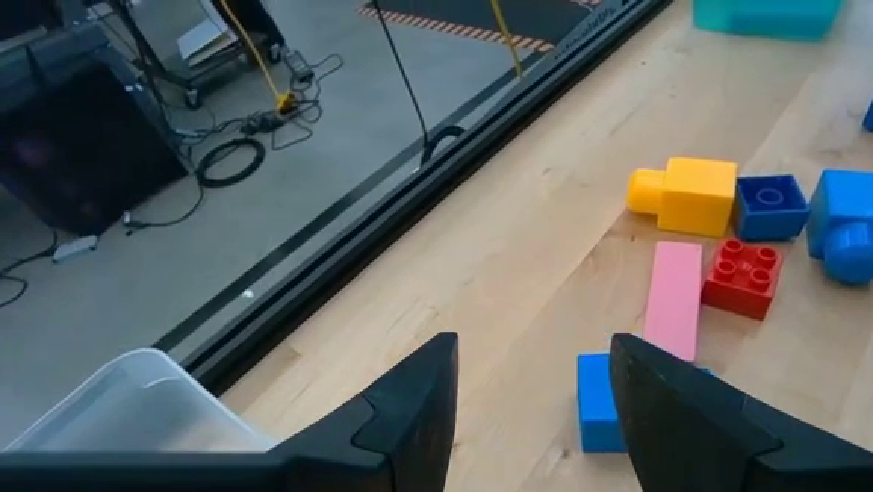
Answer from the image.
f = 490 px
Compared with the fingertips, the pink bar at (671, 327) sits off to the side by 3.0 inches right.
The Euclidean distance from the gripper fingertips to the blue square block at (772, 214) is 8.4 inches.
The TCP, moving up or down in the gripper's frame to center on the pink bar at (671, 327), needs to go 1.8 inches down.
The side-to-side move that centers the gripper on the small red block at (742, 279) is 4.6 inches right.
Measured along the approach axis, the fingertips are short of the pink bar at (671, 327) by 4.5 inches.
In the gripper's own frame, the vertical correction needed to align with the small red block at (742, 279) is 1.1 inches down.
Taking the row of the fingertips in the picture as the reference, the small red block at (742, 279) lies above it.
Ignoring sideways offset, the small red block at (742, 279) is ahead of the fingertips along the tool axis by 5.2 inches.
